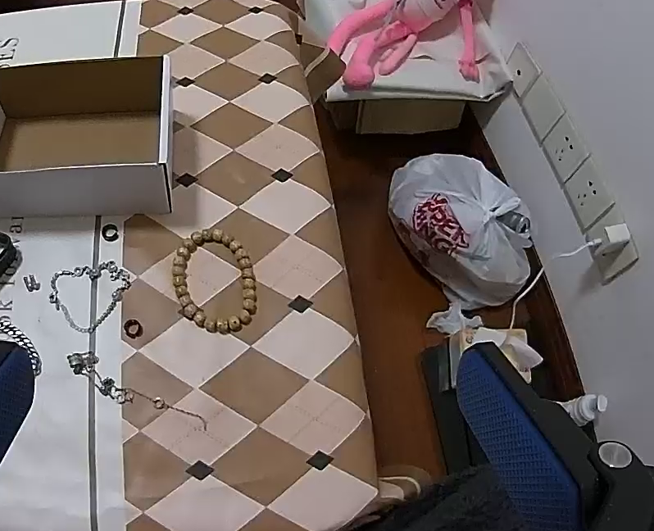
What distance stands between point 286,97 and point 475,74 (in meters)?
0.58

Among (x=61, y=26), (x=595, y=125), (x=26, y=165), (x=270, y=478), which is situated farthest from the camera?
(x=595, y=125)

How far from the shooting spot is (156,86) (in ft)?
1.38

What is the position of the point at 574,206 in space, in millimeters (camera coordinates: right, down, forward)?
(429, -87, 792)

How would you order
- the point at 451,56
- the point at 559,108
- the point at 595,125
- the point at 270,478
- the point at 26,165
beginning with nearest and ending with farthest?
1. the point at 270,478
2. the point at 26,165
3. the point at 595,125
4. the point at 559,108
5. the point at 451,56

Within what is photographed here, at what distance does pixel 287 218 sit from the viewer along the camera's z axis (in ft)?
1.40

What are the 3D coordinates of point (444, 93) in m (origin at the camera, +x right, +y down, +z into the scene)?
(0.229, -0.316, 0.897)

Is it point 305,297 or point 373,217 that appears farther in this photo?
point 373,217

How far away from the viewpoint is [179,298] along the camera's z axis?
0.37 m

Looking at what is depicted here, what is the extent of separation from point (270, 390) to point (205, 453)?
6.6cm

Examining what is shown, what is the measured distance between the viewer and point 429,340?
0.89 meters

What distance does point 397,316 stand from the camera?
897 millimetres

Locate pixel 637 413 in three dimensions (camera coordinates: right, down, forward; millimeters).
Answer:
(510, 251, 685)

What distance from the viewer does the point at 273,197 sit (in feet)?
1.42

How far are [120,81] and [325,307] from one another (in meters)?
0.27

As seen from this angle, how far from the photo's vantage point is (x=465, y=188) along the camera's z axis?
0.86 metres

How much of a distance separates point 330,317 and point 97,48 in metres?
0.38

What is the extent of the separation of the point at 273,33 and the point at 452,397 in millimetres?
638

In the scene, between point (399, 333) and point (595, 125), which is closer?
point (595, 125)

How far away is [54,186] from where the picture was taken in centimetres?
34.7

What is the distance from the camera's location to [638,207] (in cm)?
65.2

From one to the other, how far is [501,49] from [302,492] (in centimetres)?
86.7
